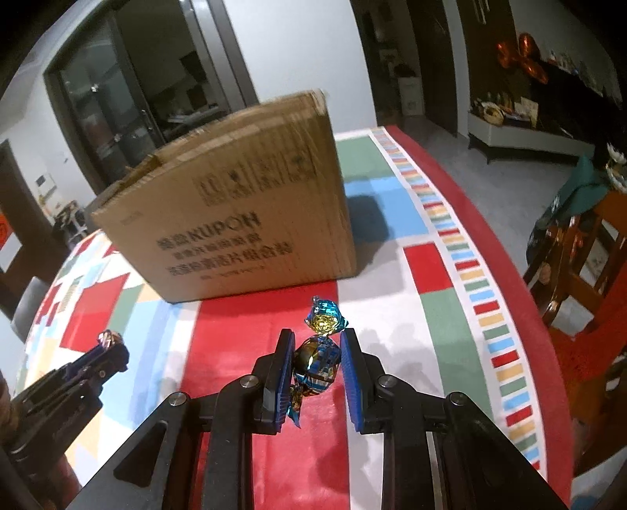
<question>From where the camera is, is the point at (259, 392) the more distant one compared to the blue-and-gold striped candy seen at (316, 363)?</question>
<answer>No.</answer>
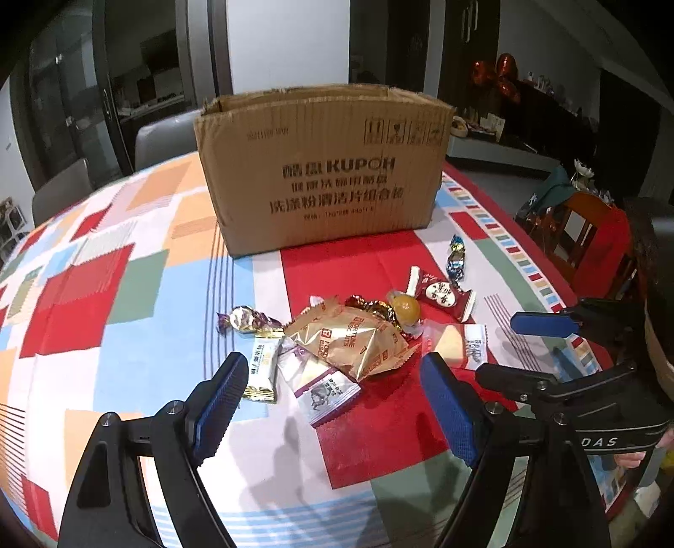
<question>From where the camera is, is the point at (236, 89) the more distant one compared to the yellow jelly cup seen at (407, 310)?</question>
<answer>Yes.</answer>
